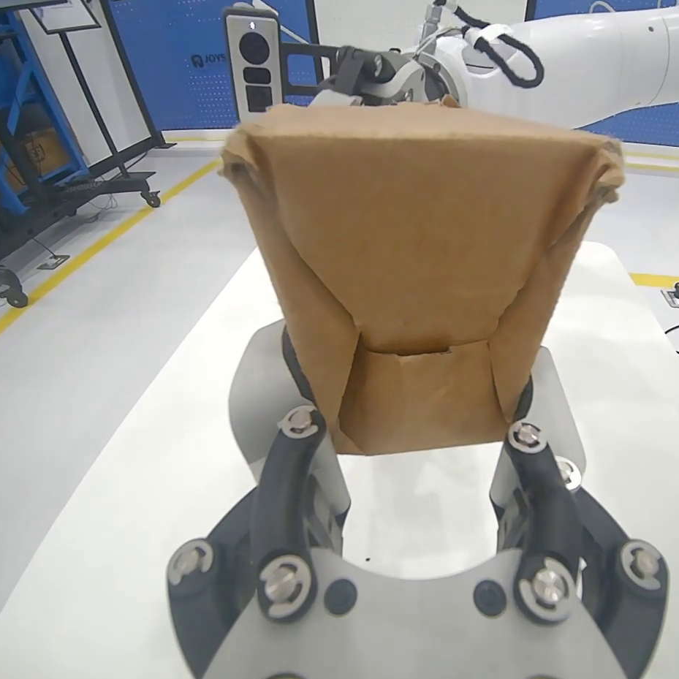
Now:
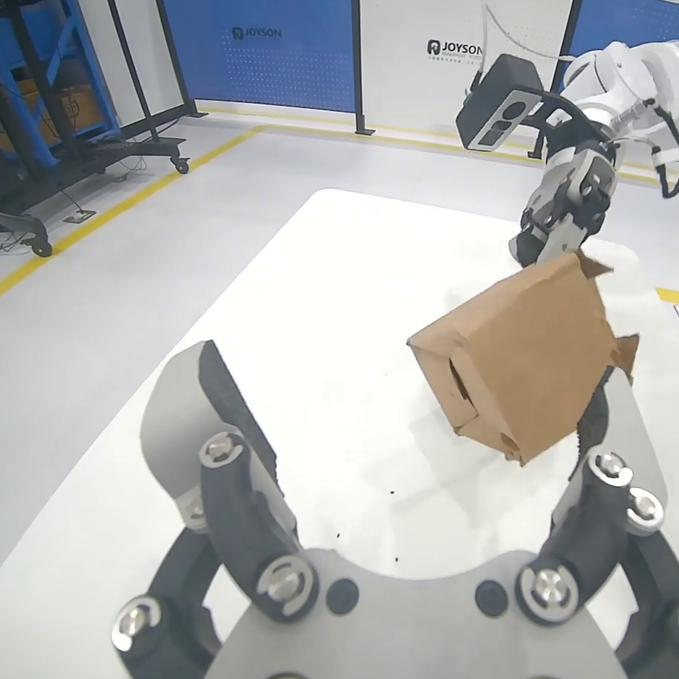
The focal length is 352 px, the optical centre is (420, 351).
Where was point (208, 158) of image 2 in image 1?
[179, 189]
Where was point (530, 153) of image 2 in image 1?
hidden
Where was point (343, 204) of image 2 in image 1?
hidden
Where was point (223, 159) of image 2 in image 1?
[194, 188]
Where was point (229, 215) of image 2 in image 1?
[204, 245]
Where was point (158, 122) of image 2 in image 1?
[126, 157]
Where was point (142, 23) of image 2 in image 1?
[101, 60]
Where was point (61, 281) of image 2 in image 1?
[38, 331]
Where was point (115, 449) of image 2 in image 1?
[67, 537]
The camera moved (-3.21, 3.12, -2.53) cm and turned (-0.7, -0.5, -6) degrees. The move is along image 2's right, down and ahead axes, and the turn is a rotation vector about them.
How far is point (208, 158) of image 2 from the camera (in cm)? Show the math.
Match in image 1: (179, 189)
Lens distortion: too large to triangulate
Estimated depth ≈ 224.3 cm
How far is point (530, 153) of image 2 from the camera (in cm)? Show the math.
Match in image 1: hidden, so can't triangulate
Estimated depth ≈ 270.9 cm
